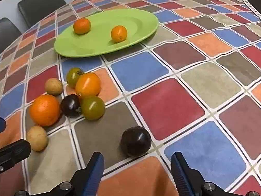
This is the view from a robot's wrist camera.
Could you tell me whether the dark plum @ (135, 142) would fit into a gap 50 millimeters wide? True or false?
true

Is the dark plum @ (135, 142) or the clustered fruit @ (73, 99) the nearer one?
the dark plum

